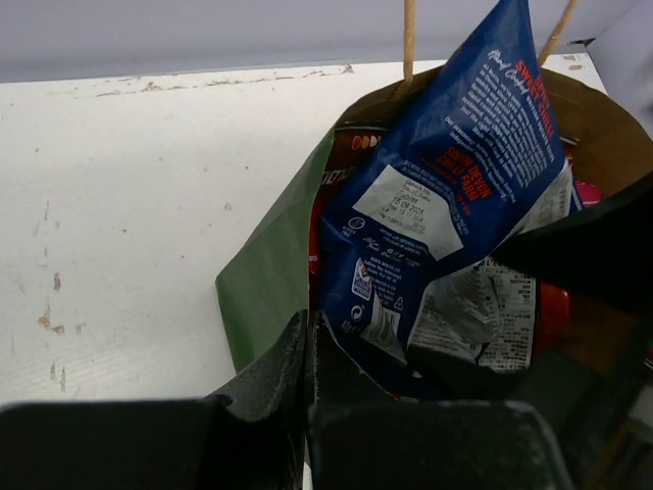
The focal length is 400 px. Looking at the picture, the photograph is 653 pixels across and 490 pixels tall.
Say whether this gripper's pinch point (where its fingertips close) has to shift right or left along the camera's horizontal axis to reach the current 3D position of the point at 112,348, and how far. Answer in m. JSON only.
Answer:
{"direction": "left", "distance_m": 0.180}

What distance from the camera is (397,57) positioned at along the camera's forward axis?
526 mm

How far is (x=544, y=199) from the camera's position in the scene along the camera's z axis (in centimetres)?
17.8

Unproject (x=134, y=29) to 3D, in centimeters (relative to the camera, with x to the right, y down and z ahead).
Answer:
(-19.4, -21.3, 38.2)

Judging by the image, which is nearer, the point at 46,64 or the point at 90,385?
the point at 90,385

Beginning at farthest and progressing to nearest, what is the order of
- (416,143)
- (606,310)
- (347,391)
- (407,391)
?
(606,310), (407,391), (416,143), (347,391)

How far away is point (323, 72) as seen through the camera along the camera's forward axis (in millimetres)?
481

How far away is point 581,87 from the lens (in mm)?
195

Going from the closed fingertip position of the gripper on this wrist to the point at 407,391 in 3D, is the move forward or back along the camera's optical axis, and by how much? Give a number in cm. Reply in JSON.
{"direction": "forward", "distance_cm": 3.5}

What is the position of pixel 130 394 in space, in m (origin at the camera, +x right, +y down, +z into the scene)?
(-0.171, 0.123, 0.332)

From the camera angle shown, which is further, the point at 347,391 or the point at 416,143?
the point at 416,143

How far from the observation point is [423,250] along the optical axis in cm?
18.3

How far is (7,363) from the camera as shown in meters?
0.313

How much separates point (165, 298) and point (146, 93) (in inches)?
8.49

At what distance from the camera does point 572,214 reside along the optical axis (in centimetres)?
16.9

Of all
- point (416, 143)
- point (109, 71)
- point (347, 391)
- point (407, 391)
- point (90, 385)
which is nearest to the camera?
point (347, 391)

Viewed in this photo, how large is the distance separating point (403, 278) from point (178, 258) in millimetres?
259

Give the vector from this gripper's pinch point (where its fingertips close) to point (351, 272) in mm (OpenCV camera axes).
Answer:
(16, -15, 18)

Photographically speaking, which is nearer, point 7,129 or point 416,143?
point 416,143

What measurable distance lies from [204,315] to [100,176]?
165mm

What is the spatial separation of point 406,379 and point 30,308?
32.0 centimetres

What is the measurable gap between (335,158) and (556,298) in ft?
0.489

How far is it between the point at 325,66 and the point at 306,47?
3.2cm

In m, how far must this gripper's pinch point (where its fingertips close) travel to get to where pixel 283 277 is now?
0.022

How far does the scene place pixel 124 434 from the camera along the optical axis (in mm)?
32

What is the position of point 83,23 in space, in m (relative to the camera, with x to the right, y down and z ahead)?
(-0.230, -0.206, 0.361)

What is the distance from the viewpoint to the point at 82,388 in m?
0.323
